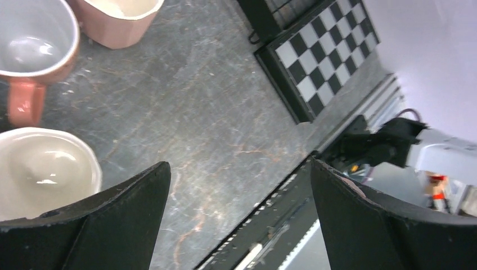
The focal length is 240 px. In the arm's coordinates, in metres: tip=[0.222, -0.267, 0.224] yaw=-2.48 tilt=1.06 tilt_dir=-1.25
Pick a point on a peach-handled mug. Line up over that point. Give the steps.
Peach-handled mug: pixel (39, 22)
Where the gripper would land: (159, 161)
Gap right in the image ≈ -0.131 m
Gap up in the image ≈ 0.143 m
Image right, in the arm's axes = (cos(yaw), sin(yaw)) = (cos(-2.48), sin(-2.48)) = (-0.789, -0.614)
Image up, in the arm's axes = (-sin(yaw), cos(yaw)) = (0.614, -0.789)
Move = gap right × image right + gap up × image up = -0.131 × (-0.789, -0.614) + 0.143 × (0.614, -0.789) = (0.191, -0.032) m
New position = tip + move = (0.222, -0.267) + (0.191, -0.032) = (0.413, -0.299) m
Distance to move = √(0.191² + (-0.032)²) = 0.194 m
Lined up to begin with (within 0.02 m)? 0.194 ≥ 0.02, so no
